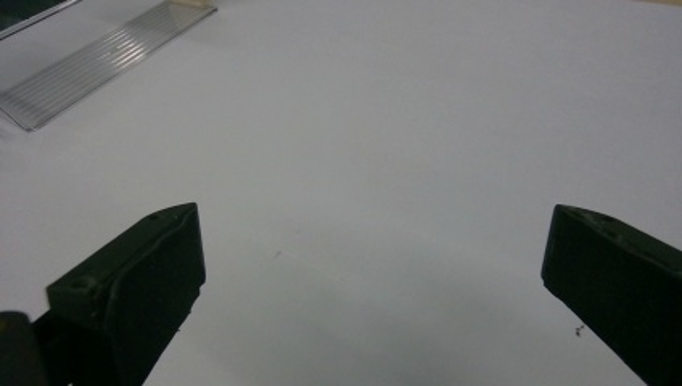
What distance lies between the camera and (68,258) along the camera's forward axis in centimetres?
22.3

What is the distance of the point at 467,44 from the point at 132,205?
314 mm

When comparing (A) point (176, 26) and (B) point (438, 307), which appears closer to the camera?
(B) point (438, 307)

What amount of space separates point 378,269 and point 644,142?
0.653 ft

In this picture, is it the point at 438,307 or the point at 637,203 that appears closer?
the point at 438,307

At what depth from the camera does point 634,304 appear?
68mm

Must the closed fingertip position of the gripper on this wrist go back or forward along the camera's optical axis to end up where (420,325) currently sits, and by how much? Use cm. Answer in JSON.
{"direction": "forward", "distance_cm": 6.2}

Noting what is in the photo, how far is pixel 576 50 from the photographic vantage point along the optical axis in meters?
0.300

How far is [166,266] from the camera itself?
7.1cm

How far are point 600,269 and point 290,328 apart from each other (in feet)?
0.476

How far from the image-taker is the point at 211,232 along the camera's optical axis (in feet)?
0.737

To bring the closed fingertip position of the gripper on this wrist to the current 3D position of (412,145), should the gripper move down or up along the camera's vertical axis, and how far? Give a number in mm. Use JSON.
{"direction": "up", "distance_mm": 40}

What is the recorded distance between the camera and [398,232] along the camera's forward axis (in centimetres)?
21.0

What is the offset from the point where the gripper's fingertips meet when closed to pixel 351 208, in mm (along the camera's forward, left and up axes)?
(112, 2, -4)

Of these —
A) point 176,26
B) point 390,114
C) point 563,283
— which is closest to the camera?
point 563,283

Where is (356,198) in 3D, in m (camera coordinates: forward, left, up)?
(0.228, -0.010, -0.004)

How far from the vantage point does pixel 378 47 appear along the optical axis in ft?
1.110

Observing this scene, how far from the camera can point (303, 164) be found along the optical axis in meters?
0.252

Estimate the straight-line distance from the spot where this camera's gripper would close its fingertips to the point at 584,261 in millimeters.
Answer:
58

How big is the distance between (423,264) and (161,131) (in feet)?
0.787

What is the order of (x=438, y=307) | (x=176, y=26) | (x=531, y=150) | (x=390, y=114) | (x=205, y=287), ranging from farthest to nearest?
(x=176, y=26) > (x=390, y=114) > (x=531, y=150) > (x=205, y=287) > (x=438, y=307)

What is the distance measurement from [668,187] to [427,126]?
5.89 inches

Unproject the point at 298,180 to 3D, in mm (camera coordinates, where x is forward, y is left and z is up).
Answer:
(244, 29, 8)

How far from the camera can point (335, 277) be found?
19.6cm

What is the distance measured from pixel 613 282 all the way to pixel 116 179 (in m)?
0.298

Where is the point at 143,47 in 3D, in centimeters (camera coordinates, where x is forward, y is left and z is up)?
(39.0, 22.1, 16.3)

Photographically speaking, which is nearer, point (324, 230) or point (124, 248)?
point (124, 248)
